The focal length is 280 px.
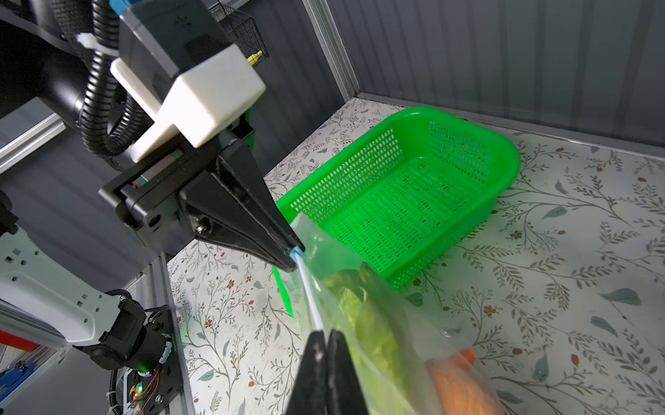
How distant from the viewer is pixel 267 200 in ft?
0.594

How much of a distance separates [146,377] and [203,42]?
0.617m

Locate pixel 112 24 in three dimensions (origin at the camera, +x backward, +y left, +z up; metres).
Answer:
(-0.114, 0.093, 0.073)

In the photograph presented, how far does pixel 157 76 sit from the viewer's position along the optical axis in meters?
0.103

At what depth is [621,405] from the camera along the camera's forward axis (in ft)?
0.914

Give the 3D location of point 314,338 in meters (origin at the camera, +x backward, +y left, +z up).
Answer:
(-0.090, 0.006, -0.037)

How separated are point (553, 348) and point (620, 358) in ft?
0.173

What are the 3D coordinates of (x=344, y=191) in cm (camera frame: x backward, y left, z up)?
(-56.7, -2.3, 3.1)

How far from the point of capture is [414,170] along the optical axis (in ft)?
1.856

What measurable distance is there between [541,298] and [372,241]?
242 millimetres

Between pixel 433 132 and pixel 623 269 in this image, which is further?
pixel 433 132

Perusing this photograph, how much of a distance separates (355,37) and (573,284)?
70.4 centimetres

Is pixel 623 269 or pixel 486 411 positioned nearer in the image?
pixel 486 411

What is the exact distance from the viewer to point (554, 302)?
1.130 feet

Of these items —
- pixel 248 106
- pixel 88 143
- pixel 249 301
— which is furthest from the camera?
pixel 249 301

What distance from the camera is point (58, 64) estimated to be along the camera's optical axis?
0.563ft

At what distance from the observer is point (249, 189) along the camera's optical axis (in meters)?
0.175

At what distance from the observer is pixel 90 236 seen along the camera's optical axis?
68.2 centimetres

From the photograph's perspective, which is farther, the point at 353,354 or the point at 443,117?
the point at 443,117

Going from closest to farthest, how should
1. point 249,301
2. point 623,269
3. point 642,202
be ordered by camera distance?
1. point 623,269
2. point 642,202
3. point 249,301

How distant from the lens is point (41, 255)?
1.214 ft

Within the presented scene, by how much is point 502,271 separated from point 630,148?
10.36 inches

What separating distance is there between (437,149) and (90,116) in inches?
20.22
